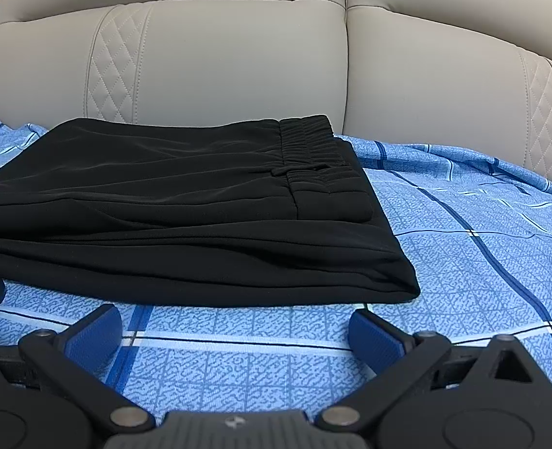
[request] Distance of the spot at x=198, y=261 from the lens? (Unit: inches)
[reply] 6.6 in
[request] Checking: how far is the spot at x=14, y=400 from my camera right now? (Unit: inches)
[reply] 1.9 in
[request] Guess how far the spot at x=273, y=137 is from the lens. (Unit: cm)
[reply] 31.3 cm
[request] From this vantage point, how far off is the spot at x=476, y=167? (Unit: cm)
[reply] 45.9 cm
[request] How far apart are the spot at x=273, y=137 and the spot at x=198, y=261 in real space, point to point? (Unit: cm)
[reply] 17.6 cm
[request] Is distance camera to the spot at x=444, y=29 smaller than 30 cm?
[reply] no
